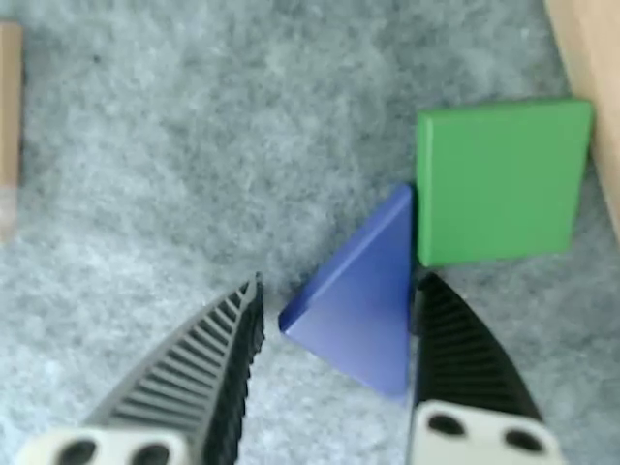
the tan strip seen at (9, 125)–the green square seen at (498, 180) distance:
11 cm
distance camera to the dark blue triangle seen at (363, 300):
11 cm
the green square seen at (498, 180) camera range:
10 cm
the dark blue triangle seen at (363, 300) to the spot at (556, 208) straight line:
5 cm
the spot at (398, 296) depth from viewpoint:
12 cm
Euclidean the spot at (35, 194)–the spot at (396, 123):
9 cm
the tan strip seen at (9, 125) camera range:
10 cm
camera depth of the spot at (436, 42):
10 cm
